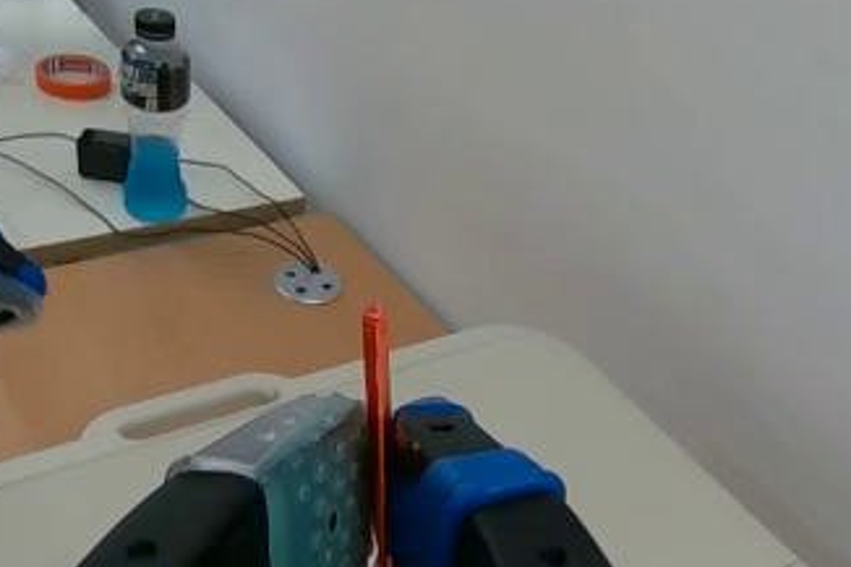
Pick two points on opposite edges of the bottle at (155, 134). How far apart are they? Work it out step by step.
Physical size ≈ 22.8 cm
Edge pixels: (155, 9), (155, 223)
Apparent size = 223 − 9 = 214 px
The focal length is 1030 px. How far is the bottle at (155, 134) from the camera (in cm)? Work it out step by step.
Distance = focal length × physical size ÷ apparent size = 1030 × 22.8 ÷ 214 = 109.7 cm
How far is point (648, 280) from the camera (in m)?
0.853
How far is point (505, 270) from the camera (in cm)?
100.3
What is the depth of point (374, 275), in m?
1.140
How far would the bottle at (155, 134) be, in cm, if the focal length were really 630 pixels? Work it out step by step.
Distance = focal length × physical size ÷ apparent size = 630 × 22.8 ÷ 214 = 67.1 cm
